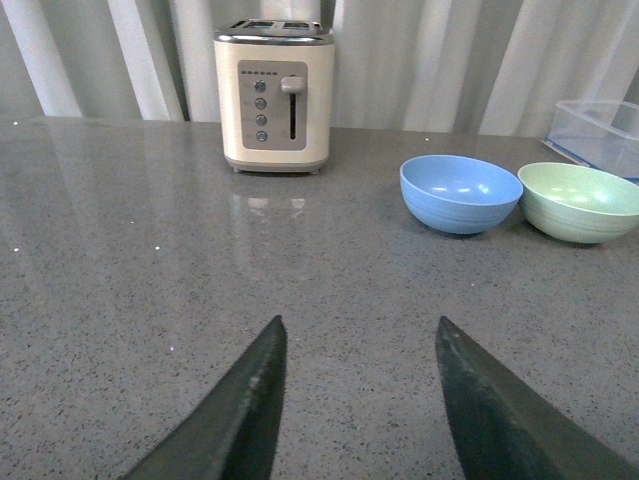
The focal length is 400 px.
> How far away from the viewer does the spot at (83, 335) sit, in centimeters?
30.3 cm
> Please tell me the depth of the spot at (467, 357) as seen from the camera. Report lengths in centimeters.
8.2 cm
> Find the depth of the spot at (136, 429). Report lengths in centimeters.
24.1 cm
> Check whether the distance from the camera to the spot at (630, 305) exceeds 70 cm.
no
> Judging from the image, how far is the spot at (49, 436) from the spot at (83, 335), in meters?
0.083 m
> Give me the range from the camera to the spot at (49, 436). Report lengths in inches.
9.3 in
